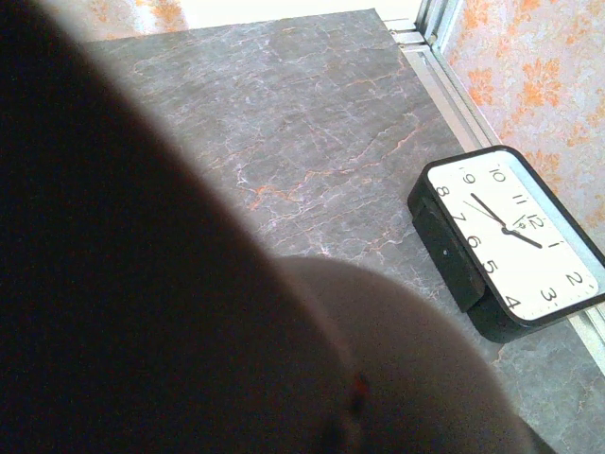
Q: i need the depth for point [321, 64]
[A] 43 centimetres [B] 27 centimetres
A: A
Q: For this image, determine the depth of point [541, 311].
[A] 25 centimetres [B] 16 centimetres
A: A
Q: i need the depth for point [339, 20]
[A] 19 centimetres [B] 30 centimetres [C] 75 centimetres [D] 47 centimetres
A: D
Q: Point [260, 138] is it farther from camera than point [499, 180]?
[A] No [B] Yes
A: B
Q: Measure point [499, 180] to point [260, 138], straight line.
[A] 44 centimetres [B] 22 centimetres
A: B
